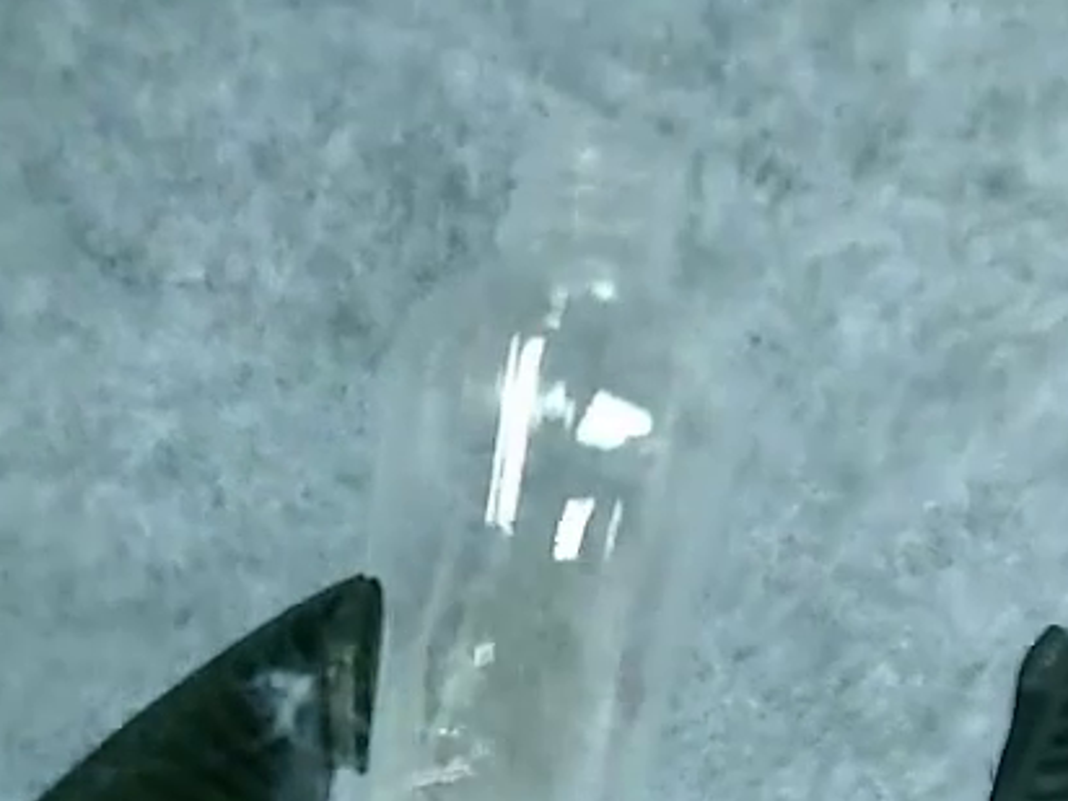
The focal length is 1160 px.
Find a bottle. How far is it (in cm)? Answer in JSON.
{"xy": [543, 506], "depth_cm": 16.4}
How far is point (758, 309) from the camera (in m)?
0.149
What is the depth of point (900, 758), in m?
0.178
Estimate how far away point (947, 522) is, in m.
0.160
